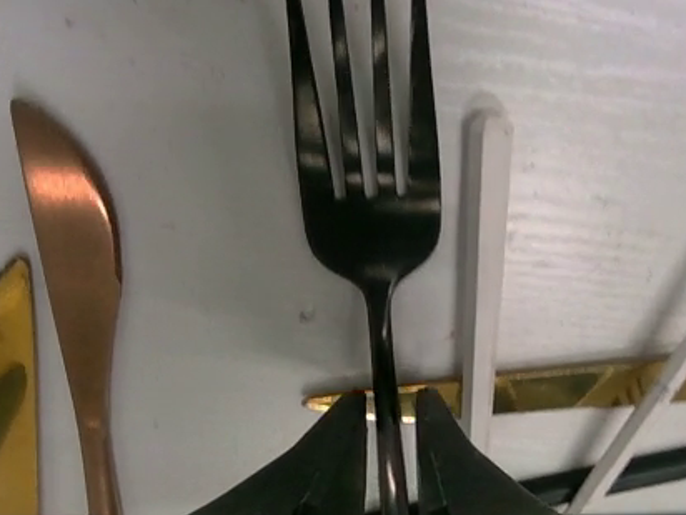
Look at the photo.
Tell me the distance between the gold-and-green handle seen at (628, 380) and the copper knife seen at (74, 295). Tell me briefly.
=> Best guess: 12.6 centimeters.
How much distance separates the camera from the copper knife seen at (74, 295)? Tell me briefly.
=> Depth: 14.1 centimeters.
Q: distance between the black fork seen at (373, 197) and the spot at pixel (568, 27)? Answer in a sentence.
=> They're about 4.5 centimeters apart.
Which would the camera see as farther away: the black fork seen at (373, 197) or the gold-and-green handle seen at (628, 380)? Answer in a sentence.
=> The gold-and-green handle is the more distant one.
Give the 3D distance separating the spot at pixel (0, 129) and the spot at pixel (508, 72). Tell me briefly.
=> Roughly 9.0 centimeters in a straight line.
